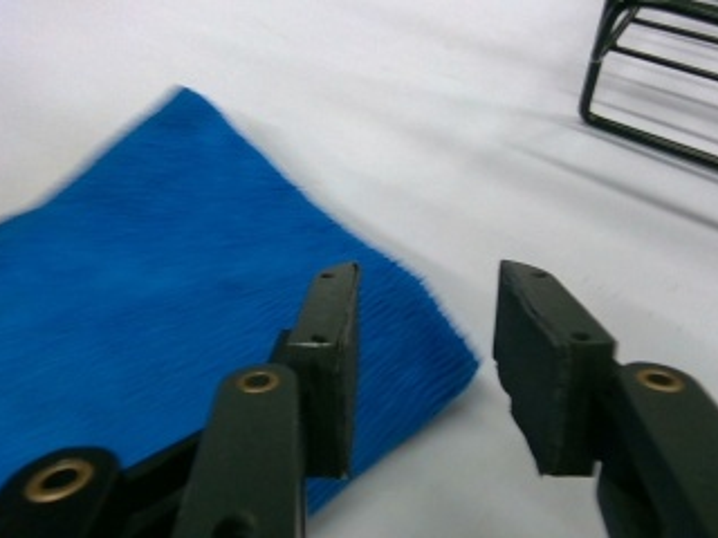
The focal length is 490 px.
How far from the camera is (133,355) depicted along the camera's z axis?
0.154m

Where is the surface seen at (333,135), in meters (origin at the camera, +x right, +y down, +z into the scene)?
(-0.010, -0.055, 0.202)

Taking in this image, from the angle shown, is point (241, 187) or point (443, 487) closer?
point (443, 487)

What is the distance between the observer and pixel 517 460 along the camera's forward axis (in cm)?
12.6

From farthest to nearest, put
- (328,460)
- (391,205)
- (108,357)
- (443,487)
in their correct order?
(391,205) > (108,357) > (443,487) > (328,460)

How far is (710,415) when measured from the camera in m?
0.057

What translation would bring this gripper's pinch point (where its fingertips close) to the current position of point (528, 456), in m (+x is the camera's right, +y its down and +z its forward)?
(0.029, 0.043, 0.014)

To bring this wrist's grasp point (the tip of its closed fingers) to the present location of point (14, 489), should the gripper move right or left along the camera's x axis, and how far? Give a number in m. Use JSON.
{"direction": "left", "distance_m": 0.054}

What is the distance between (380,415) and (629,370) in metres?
0.070

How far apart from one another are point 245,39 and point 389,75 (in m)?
0.083

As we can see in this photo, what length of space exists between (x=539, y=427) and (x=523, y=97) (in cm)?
16.1

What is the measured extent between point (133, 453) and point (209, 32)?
0.216m

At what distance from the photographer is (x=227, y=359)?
14.7 cm

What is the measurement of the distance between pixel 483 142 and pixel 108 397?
0.154 metres

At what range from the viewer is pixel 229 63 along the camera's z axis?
0.240 m

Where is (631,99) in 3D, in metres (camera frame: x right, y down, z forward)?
(0.110, -0.068, 0.189)

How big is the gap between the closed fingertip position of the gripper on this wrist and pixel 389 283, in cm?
4.3

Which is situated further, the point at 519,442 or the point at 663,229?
the point at 663,229

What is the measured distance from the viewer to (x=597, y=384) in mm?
69

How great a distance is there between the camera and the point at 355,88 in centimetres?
21.6

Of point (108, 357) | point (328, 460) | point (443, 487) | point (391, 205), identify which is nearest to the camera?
point (328, 460)

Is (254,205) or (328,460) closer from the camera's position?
(328,460)

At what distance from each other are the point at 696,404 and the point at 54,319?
7.16 inches

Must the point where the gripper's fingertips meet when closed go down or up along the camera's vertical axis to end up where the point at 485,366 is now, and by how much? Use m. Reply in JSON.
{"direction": "down", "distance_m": 0.020}

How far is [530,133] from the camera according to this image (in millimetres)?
187

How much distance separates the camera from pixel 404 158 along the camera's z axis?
0.190m

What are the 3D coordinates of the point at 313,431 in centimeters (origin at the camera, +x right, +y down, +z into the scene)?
(-0.7, 2.4, 7.3)
